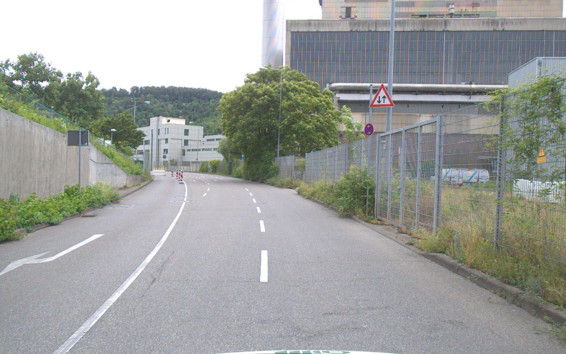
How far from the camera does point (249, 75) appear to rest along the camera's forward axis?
52811mm

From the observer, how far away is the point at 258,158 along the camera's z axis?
2164 inches

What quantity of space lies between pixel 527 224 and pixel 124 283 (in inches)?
216

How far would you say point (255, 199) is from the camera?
1043 inches

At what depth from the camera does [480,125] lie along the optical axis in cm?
825

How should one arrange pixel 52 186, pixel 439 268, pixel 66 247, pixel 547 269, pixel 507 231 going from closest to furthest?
pixel 547 269 → pixel 507 231 → pixel 439 268 → pixel 66 247 → pixel 52 186

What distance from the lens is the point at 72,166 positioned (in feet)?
70.5

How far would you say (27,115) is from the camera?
18154mm

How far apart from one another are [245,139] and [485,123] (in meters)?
47.6

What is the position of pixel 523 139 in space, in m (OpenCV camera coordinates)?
(3.45, -0.48, 6.96)

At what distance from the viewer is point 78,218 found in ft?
52.8

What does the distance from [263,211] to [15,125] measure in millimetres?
8939

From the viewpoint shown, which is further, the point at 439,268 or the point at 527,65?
the point at 527,65

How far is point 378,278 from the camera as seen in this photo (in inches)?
279

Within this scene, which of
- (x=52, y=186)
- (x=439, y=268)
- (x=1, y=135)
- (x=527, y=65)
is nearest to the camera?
(x=439, y=268)

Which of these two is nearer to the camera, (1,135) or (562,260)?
(562,260)

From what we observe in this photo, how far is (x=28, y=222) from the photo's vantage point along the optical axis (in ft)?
40.4

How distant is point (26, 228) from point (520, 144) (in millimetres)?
11375

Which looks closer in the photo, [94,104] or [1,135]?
[1,135]

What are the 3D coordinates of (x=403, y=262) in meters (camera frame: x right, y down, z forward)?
(2.05, 1.50, 8.47)

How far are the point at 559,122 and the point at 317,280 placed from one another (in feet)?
12.4

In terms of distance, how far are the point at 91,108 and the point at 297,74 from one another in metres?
22.7

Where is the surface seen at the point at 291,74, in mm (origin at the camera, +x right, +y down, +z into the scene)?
(455, -11222, 56435)
